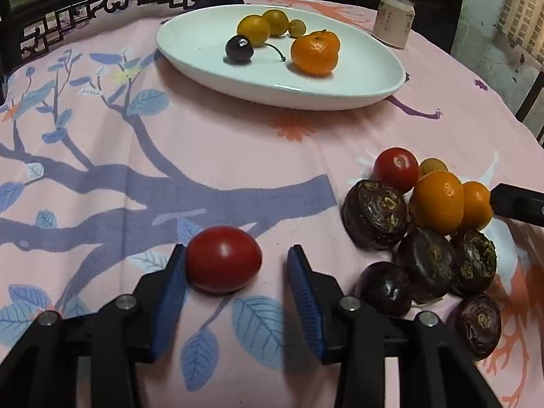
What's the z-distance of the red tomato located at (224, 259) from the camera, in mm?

Looks like 104 mm.

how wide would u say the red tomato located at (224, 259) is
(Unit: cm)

Somewhere near 3.2 cm.

